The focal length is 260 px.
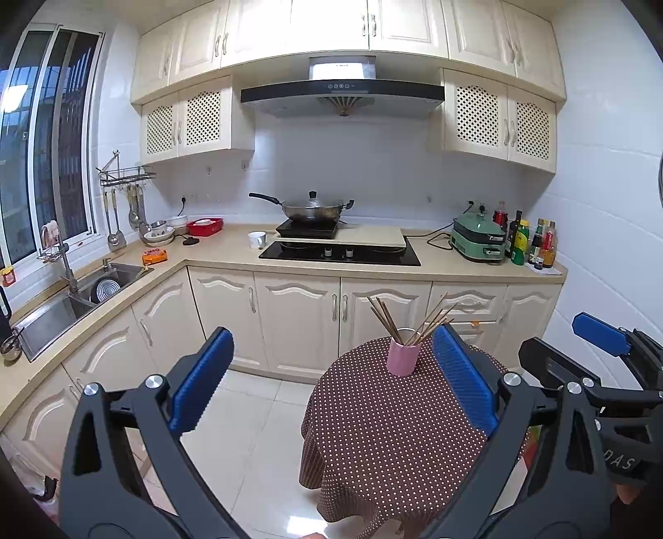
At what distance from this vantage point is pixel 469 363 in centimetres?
7.5

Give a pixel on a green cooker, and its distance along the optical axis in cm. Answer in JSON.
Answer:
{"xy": [478, 238], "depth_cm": 107.2}

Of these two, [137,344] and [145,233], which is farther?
[145,233]

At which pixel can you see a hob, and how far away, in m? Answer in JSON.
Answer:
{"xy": [340, 253], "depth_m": 1.163}

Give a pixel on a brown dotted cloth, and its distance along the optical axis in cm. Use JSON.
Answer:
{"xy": [385, 431], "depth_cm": 43.9}

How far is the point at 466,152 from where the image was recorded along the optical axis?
1.04m

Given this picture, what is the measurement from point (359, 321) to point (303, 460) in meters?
0.70

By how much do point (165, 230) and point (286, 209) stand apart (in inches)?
32.21

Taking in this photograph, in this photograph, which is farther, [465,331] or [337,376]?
[465,331]

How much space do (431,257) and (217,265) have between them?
101.8 cm

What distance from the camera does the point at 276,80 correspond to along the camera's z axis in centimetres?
116.9

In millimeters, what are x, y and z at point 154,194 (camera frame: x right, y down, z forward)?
(-1236, -428, 1422)

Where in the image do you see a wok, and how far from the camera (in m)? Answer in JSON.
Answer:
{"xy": [314, 209], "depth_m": 1.173}

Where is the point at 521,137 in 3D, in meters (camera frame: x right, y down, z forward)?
(0.984, -0.620, 0.953)

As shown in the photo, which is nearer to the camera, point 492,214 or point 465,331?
point 465,331

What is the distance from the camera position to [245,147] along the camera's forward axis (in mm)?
1318

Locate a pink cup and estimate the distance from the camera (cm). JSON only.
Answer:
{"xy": [403, 358], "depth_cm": 57.8}

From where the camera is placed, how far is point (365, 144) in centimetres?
137.2

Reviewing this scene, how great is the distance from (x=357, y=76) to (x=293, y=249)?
884 mm

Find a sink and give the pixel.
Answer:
[70,302]

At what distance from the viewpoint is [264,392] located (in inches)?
49.84

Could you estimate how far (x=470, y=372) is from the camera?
7.2 centimetres

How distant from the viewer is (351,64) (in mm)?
910
